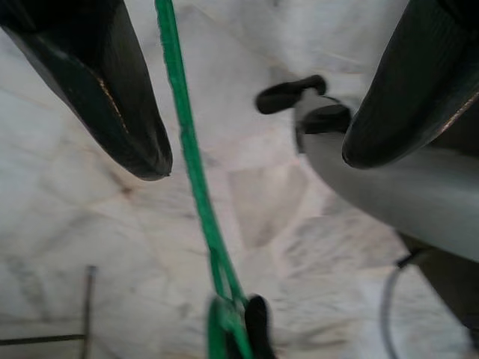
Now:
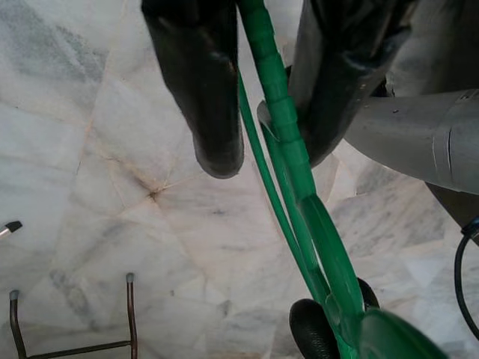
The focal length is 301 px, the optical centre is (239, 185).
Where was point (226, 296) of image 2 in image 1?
[186, 298]
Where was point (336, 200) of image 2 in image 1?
[303, 217]
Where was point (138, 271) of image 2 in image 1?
[101, 264]
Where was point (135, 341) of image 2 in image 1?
[88, 336]
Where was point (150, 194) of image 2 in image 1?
[123, 190]
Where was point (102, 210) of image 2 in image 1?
[72, 200]
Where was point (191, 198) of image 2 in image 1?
[164, 199]
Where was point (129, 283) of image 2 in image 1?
[89, 275]
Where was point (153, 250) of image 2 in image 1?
[118, 245]
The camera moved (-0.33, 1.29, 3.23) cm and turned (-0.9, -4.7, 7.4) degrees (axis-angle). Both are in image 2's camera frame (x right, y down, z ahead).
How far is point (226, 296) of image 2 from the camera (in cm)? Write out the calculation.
Match in image 1: (186, 298)
Lens distortion: small
Corrected for the turn = (186, 298) rotated by (0.9, 4.7, -7.4) degrees = (226, 296)
Disparity in x = 226 - 226 = 0 px, too small to triangulate
Depth by eye: about 118.3 cm
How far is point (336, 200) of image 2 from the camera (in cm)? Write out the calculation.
Match in image 1: (303, 217)
Lens distortion: small
Corrected for the turn = (303, 217) rotated by (0.9, 4.7, -7.4) degrees = (333, 203)
Disparity in x = 333 - 336 = -3 px, too small to triangulate
Depth by eye: about 99.3 cm
